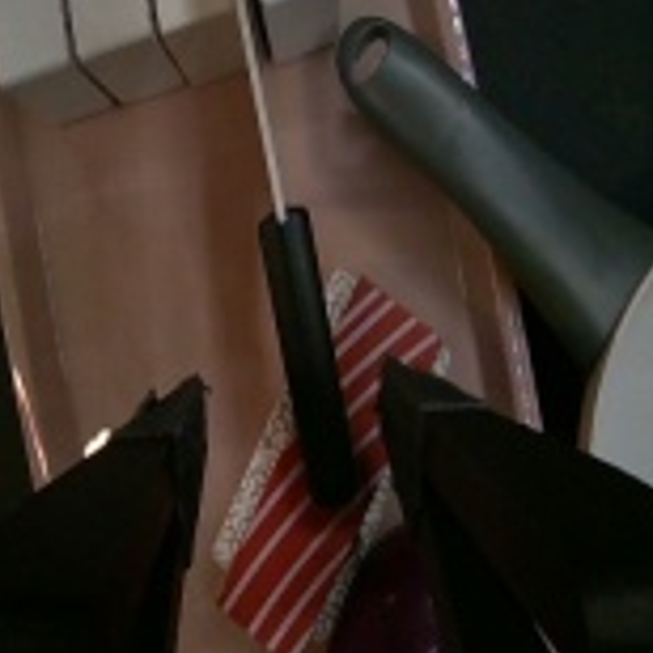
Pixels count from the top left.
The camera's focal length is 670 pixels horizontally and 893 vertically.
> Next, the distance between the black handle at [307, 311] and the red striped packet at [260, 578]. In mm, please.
56 millimetres.
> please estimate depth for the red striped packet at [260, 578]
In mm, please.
170 millimetres.
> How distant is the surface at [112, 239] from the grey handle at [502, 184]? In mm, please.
117 millimetres.
